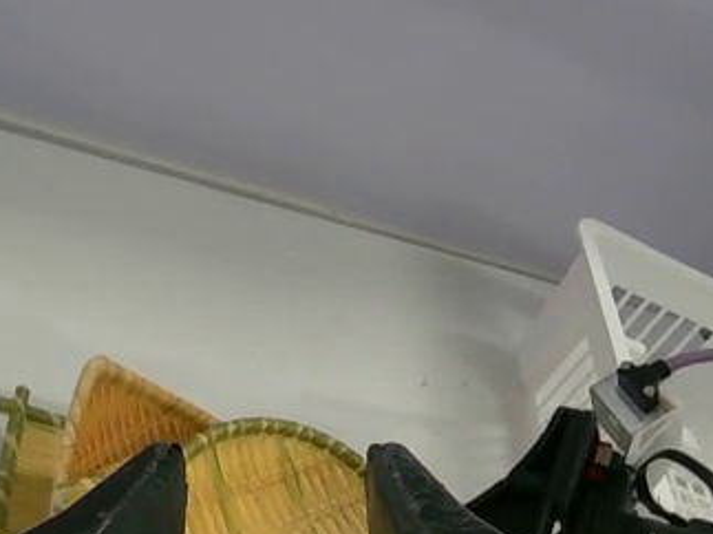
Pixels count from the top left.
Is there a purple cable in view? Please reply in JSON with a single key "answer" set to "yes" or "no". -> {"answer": "yes"}
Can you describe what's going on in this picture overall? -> Several woven, straw-coloured items sit along the bottom left on a pale surface, and a white plastic basket with slotted sides stands at the right. Black gripper fingers reach in from the bottom edge, and a small device with a cable attached is at the lower right. The upper part of the view is a plain greyish area.
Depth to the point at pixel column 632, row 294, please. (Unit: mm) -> 753 millimeters
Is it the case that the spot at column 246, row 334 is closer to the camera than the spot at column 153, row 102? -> yes
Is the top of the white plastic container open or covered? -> Open
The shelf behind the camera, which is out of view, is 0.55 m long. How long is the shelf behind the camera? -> 0.55 m
